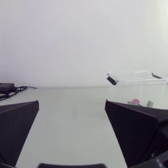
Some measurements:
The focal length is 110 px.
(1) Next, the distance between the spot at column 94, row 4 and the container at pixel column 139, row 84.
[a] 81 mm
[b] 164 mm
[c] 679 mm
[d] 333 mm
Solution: [c] 679 mm
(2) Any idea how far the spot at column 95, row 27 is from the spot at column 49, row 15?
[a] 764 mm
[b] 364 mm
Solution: [b] 364 mm
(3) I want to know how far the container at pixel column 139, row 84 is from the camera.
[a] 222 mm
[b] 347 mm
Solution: [b] 347 mm
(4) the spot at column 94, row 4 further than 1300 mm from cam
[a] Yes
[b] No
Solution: [b] No
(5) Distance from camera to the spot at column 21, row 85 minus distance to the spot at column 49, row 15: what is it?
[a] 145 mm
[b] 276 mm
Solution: [a] 145 mm
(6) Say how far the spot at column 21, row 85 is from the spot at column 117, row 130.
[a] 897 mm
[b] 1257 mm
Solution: [a] 897 mm
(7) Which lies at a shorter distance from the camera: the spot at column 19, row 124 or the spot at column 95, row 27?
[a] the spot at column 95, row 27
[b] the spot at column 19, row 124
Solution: [b] the spot at column 19, row 124
